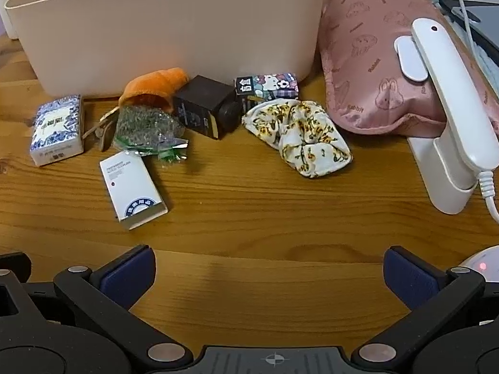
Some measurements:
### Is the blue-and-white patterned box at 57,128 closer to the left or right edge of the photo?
left

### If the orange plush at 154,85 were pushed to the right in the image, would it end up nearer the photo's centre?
yes

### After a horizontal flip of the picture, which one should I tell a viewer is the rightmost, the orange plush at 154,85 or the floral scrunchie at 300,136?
the orange plush

